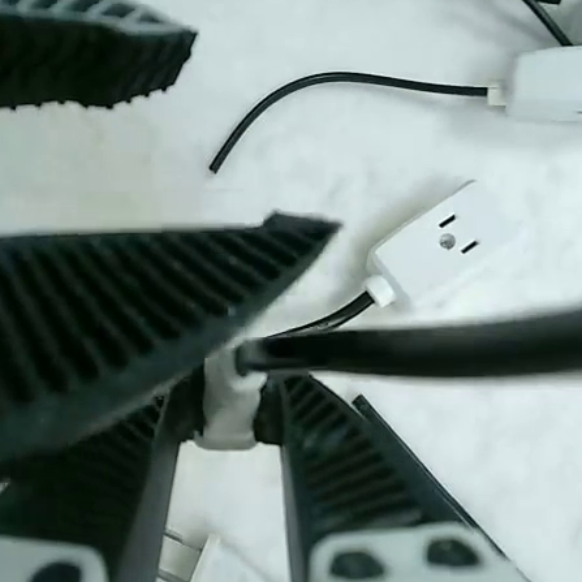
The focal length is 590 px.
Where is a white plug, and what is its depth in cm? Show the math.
Position in the image: (457, 237)
Endpoints: (371, 296), (500, 210)
Size in the image = sqrt((500 - 371)**2 + (296 - 210)**2) = 155 px
Real size ~ 5.5 cm
Distance from the camera = focal length * real size / size in the image = 590 * 5.5 / 155 = 20.9 cm
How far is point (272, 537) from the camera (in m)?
0.210
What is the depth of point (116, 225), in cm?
25.6
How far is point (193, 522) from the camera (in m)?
0.214
